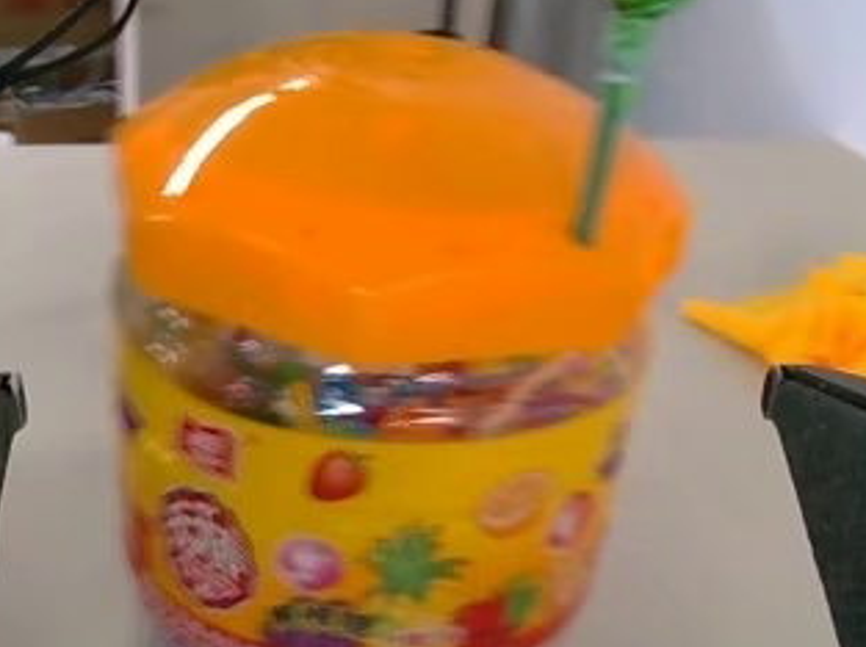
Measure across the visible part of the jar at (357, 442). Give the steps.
Physical size ≈ 12.3 cm
Opposite edges: (126, 438), (621, 447)
Size in the image = √((621 - 126)² + (447 - 438)²) = 495 px
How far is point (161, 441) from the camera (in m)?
0.266
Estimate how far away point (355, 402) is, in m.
0.237
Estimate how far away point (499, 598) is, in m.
0.271
